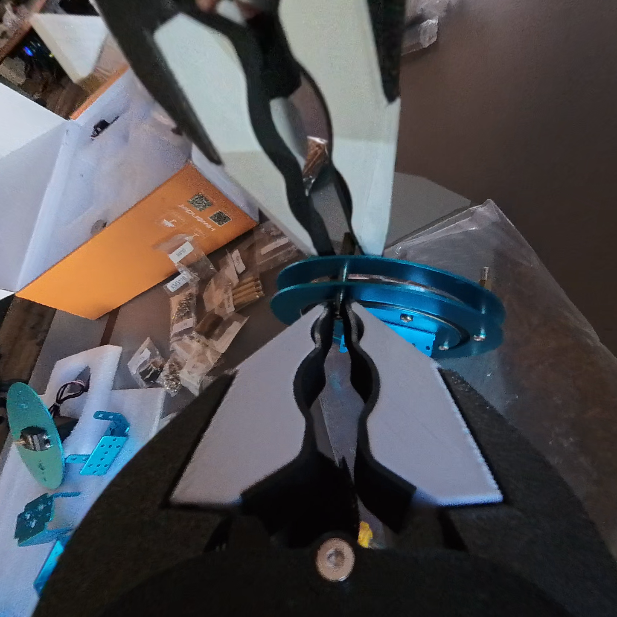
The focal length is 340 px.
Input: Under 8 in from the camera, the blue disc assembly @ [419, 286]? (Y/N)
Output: Y
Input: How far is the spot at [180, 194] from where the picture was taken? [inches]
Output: 13.1 in
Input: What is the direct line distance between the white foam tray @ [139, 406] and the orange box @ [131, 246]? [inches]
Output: 6.5 in
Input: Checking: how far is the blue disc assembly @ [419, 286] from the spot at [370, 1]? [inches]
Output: 3.4 in
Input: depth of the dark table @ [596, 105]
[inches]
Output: 9.0 in
